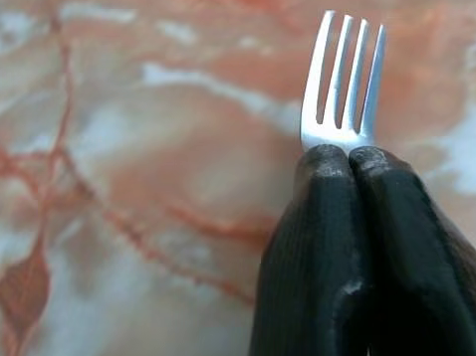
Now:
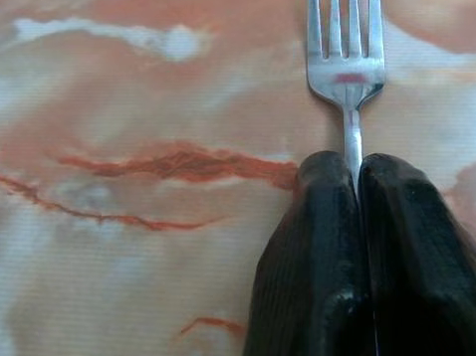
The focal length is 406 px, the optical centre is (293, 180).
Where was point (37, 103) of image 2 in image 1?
[153, 148]
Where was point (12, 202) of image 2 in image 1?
[116, 242]
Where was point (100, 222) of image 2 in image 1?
[197, 283]
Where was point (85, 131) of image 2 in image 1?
[194, 186]
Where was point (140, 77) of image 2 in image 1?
[253, 143]
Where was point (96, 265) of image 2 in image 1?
[188, 328]
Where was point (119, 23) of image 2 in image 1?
[239, 86]
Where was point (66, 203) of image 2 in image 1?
[167, 255]
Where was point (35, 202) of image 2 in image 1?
[138, 247]
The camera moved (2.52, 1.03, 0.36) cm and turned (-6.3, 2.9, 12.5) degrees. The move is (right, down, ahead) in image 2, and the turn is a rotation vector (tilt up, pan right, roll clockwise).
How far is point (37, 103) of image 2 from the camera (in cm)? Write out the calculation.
Match in image 1: (153, 148)
Lens distortion: small
Corrected for the turn = (153, 148) rotated by (6.3, -2.9, -12.5) degrees = (119, 136)
Disparity in x = 119 - 37 = 82 px
Pixels from centre = 119 - 293 = -174 px
Depth = (focal length × move right - pixels from centre × move ahead) / disparity = (406 × 2.52 - (-174) × 0.36) / 82 = (1023.12 - (-62.64)) / 82 = 1085.76 / 82 = 13.2 cm
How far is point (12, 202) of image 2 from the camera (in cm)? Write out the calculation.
Match in image 1: (116, 242)
Lens distortion: small
Corrected for the turn = (116, 242) rotated by (6.3, -2.9, -12.5) degrees = (107, 237)
Disparity in x = 107 - 12 = 95 px
Pixels from centre = 107 - 293 = -186 px
Depth = (focal length × move right - pixels from centre × move ahead) / disparity = (406 × 2.52 - (-186) × 0.36) / 95 = (1023.12 - (-66.96)) / 95 = 1090.08 / 95 = 11.5 cm
